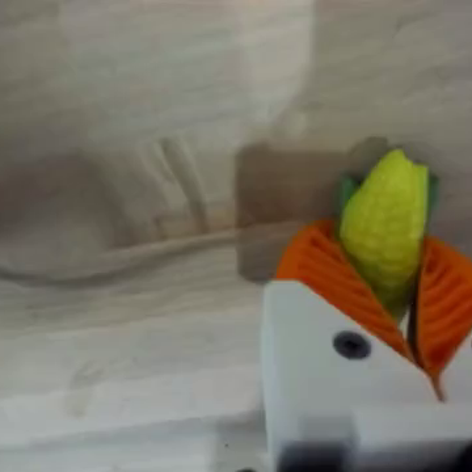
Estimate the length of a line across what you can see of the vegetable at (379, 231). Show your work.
Physical size: about 3.2 cm
Opposite edges: (339, 222), (422, 241)
Size in the image = sqrt((422 - 339)^2 + (241 - 222)^2) = 85 px
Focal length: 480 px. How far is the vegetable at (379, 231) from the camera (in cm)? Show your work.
Distance from the camera = focal length * physical size / size in the image = 480 * 3.2 / 85 = 18.1 cm
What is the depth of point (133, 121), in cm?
17.1
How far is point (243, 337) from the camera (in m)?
0.231
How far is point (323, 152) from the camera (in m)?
0.180
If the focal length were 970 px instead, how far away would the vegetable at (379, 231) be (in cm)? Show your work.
Distance from the camera = focal length * physical size / size in the image = 970 * 3.2 / 85 = 36.5 cm
